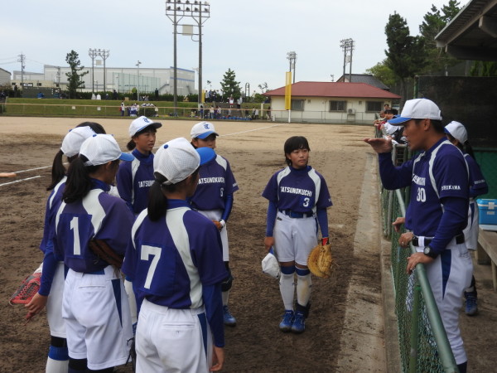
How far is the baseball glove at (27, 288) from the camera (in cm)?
345.0
